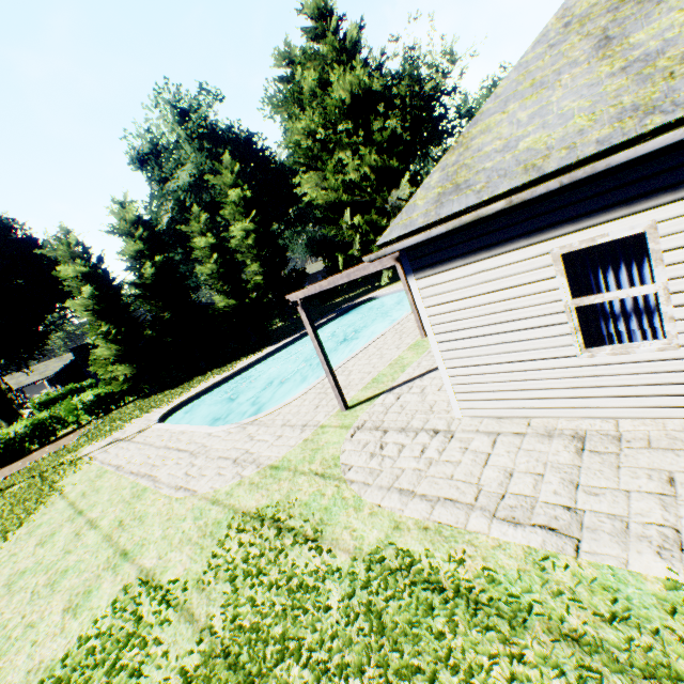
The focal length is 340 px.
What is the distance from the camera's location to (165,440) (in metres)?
12.3

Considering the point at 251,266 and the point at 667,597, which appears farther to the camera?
the point at 251,266

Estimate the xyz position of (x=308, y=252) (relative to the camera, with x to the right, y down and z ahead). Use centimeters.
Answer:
(-727, -1926, 7381)

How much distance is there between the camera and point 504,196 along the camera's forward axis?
171 inches

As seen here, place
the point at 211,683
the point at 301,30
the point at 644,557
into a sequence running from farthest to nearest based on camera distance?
the point at 301,30 → the point at 211,683 → the point at 644,557

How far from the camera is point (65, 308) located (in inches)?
1676

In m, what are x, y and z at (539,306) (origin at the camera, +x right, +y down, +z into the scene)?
(2.77, -0.50, 4.81)

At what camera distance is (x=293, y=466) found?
7023 millimetres

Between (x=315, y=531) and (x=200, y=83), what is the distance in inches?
1974

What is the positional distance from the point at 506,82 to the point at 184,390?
67.7ft

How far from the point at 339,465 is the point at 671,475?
4.60 meters

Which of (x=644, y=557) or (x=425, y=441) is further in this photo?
(x=425, y=441)

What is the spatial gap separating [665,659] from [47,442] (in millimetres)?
29002

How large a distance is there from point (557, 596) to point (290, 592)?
2844 mm

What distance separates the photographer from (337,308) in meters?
31.5

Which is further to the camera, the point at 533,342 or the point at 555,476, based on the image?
the point at 533,342

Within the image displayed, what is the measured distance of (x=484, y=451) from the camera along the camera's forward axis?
5207 mm

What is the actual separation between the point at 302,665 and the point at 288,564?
1361 mm

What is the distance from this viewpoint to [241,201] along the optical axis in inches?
1255

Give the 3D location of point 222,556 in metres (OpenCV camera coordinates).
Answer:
(-1.80, 3.25, 5.18)

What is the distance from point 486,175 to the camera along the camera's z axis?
463cm

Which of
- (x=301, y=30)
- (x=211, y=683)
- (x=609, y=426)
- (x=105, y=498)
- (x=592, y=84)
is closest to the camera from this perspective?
(x=211, y=683)

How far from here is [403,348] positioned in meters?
11.8
